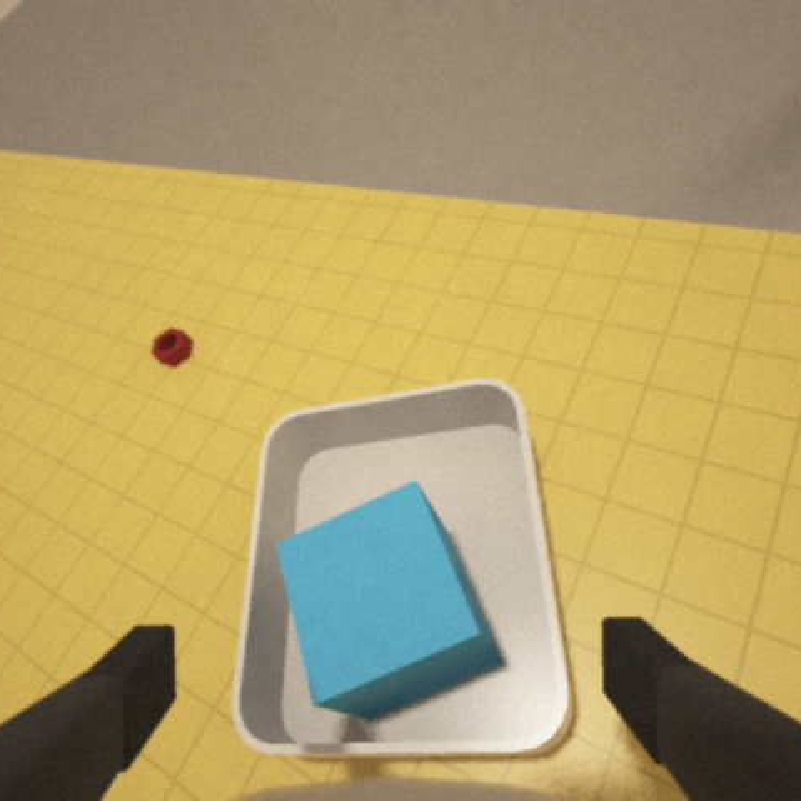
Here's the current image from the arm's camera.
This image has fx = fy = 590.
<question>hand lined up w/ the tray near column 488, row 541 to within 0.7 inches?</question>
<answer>No</answer>
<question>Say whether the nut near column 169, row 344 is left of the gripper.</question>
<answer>Yes</answer>
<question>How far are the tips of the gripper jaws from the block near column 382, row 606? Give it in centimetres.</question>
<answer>roughly 5.8 centimetres</answer>
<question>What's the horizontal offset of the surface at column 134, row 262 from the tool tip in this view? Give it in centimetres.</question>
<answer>16.8 centimetres left.</answer>
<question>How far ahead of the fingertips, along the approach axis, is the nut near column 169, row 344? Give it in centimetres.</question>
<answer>22.3 centimetres from the fingertips.</answer>
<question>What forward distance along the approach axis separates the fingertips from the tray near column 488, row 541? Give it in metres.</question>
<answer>Approx. 0.109 metres.</answer>
